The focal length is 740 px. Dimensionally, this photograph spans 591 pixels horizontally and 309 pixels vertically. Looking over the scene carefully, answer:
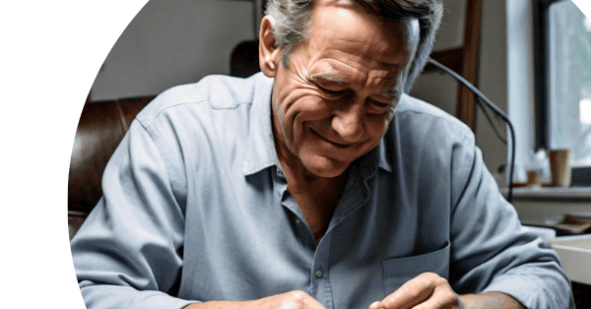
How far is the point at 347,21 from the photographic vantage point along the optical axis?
81cm

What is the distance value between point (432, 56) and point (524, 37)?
0.46 meters

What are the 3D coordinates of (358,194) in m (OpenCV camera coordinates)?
(0.08, 0.05, 0.94)

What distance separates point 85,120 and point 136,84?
138 millimetres

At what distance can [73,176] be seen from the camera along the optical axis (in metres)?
1.22

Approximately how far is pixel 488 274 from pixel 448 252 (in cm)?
6

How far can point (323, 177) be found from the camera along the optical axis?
0.93 metres

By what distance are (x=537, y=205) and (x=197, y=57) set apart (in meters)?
0.94

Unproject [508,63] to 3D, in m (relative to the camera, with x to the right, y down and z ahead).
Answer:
(0.48, -0.21, 1.66)

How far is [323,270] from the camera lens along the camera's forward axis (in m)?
0.92

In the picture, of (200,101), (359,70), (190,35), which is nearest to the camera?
(359,70)

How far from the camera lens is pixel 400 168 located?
0.97 m

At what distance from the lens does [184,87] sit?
0.99 meters

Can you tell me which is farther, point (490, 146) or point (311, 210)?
point (490, 146)

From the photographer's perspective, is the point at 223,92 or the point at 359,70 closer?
the point at 359,70

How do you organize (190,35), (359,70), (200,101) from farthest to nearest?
(190,35), (200,101), (359,70)

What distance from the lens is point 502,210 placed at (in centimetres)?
100

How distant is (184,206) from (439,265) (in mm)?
336

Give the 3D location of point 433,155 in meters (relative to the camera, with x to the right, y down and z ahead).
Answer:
(0.19, 0.00, 1.00)

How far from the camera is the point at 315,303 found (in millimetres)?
698

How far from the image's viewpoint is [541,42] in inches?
66.9

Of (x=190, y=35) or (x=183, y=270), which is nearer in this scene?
(x=183, y=270)

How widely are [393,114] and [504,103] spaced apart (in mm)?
865
